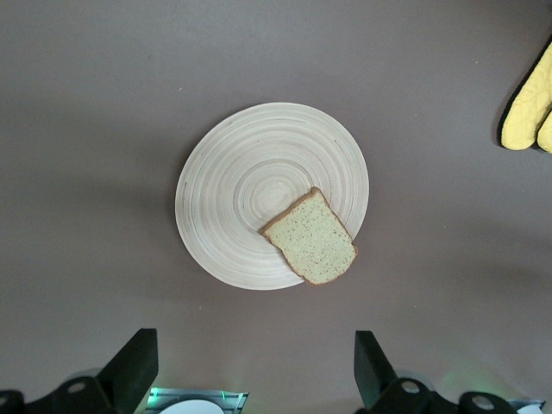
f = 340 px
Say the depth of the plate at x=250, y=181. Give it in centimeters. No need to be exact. 51cm.
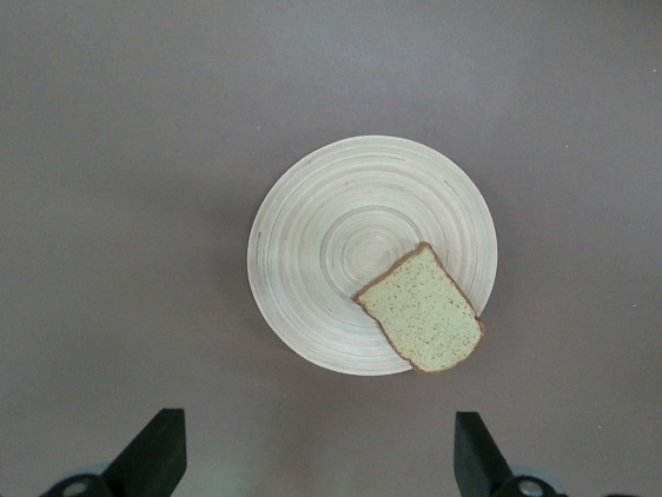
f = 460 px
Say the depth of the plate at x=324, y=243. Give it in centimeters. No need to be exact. 57cm.
